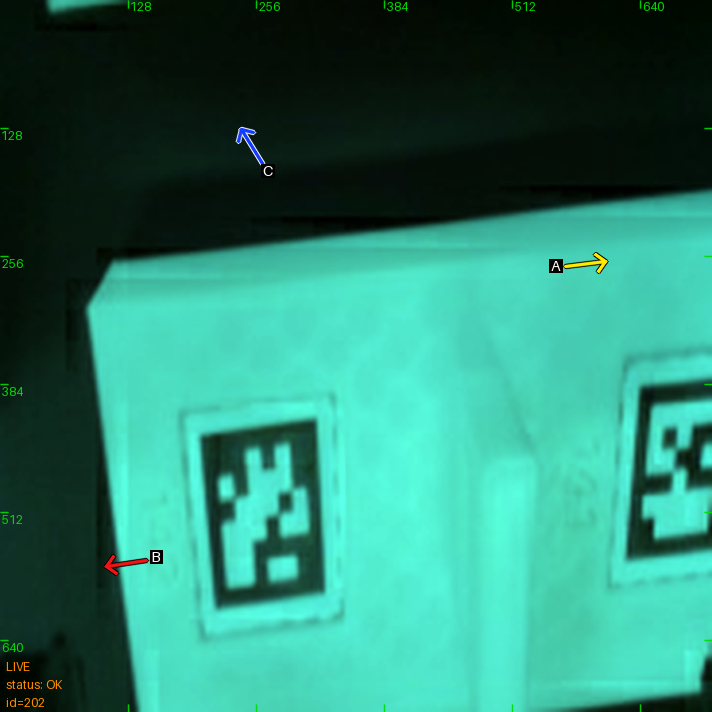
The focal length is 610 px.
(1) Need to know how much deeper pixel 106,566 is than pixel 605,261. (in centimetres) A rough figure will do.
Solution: ~2cm
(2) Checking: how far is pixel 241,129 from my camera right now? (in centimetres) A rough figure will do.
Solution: ~10cm
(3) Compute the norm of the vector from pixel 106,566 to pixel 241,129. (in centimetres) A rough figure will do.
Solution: ~6cm
